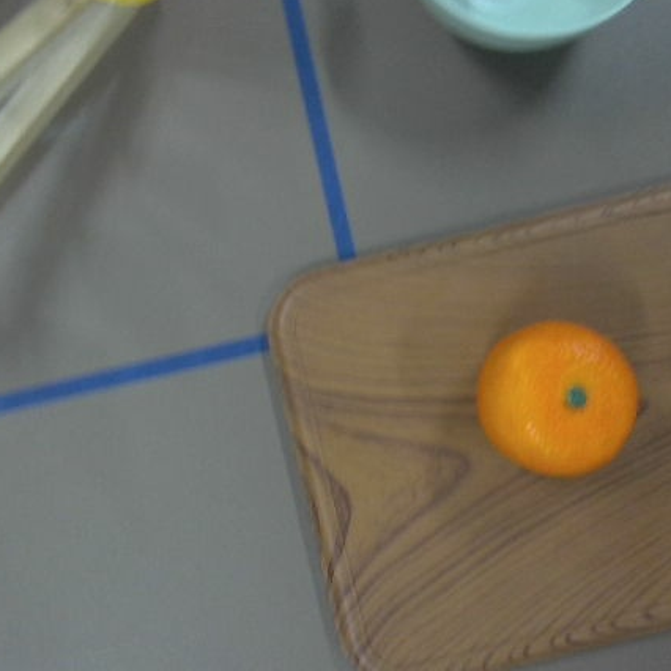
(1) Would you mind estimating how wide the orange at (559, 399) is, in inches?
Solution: A gripper closing on the orange at (559, 399) needs an opening of about 3 in.
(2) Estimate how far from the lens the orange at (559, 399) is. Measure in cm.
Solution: From where the picture was taken, the orange at (559, 399) is about 33 cm away.
